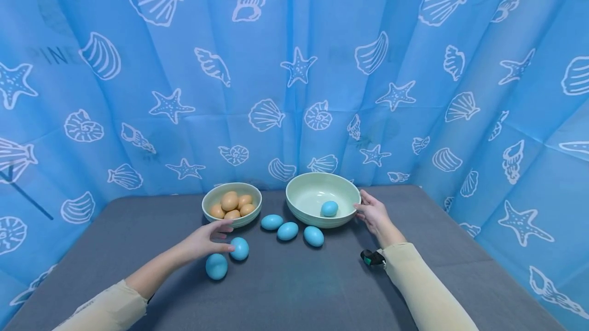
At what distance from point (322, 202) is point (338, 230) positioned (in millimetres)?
97

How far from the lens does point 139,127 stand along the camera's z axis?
0.564 meters

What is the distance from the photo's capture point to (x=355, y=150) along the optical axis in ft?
2.260

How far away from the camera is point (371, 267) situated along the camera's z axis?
0.500m

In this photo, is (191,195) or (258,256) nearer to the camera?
(258,256)

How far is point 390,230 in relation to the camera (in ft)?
1.493

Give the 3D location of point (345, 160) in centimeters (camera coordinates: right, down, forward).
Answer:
(17.6, -1.6, 70.7)

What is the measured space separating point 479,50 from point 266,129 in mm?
567

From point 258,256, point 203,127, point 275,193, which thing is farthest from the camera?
point 275,193

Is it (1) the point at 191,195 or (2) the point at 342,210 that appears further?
(1) the point at 191,195

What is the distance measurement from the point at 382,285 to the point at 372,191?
1.127 feet

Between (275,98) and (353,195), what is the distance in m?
0.368

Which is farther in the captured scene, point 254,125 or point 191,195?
point 191,195

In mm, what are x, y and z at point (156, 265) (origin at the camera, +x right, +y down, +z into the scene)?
(-208, 175, 340)

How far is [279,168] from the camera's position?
2.204ft

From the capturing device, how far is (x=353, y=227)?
0.600 metres

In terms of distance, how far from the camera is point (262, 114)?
1.903 ft

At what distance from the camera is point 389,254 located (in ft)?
1.382

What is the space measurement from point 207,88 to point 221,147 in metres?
0.180

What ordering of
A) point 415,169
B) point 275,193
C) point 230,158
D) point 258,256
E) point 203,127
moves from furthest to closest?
point 415,169 → point 275,193 → point 230,158 → point 203,127 → point 258,256

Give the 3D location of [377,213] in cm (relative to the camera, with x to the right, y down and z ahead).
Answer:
(19.6, 12.3, 49.3)

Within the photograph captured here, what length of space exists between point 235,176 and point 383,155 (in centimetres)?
47.5

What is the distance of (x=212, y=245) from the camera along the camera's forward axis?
407mm
